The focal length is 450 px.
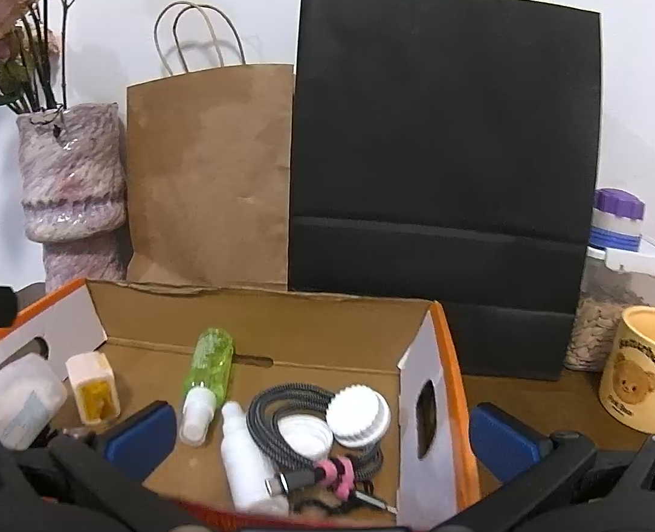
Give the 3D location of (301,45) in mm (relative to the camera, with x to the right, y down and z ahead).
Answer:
(-21, -183, 340)

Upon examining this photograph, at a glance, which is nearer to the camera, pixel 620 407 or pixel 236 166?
pixel 620 407

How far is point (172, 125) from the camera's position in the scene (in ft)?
1.44

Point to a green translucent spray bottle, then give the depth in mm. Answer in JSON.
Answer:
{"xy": [210, 363], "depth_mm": 328}

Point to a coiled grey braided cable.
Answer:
(290, 407)

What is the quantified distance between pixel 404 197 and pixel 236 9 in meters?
0.30

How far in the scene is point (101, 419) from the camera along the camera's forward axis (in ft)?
0.94

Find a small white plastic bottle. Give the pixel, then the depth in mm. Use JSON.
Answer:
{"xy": [245, 459], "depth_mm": 234}

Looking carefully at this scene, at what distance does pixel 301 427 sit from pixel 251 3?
432 mm

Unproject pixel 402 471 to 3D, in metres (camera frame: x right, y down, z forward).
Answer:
(0.047, 0.127, 0.255)

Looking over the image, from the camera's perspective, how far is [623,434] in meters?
0.28

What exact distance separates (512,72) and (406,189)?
0.13m

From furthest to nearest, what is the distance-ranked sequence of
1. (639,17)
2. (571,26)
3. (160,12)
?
(160,12), (639,17), (571,26)

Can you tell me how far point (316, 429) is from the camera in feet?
0.91

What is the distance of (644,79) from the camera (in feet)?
1.22

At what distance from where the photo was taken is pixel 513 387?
35.7 centimetres

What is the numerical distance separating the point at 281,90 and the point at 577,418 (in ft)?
1.29

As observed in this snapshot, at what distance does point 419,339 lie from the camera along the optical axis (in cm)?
35.0

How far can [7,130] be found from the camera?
0.55m

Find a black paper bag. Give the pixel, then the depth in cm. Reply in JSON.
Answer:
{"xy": [444, 141], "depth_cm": 33.8}

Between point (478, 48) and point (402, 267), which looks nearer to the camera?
point (478, 48)
